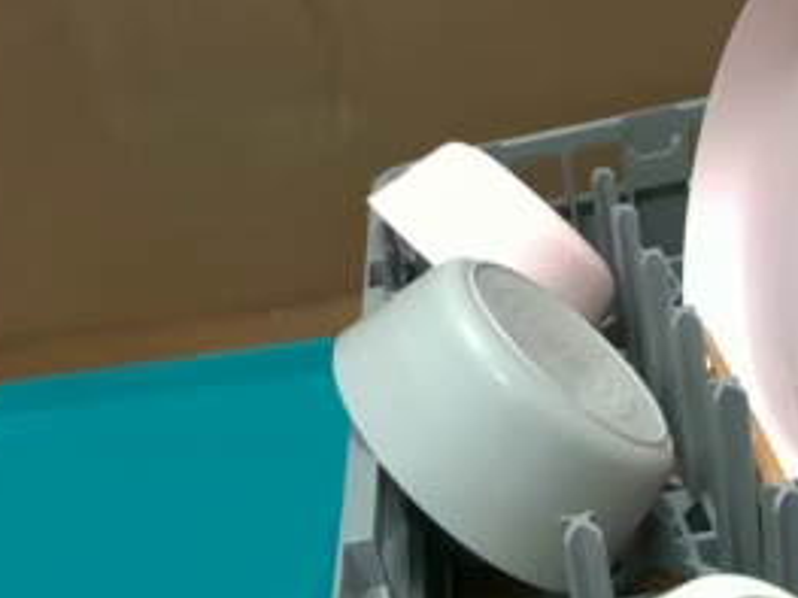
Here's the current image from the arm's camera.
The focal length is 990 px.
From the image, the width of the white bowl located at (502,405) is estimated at 10 centimeters.
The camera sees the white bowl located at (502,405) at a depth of 27 centimeters.
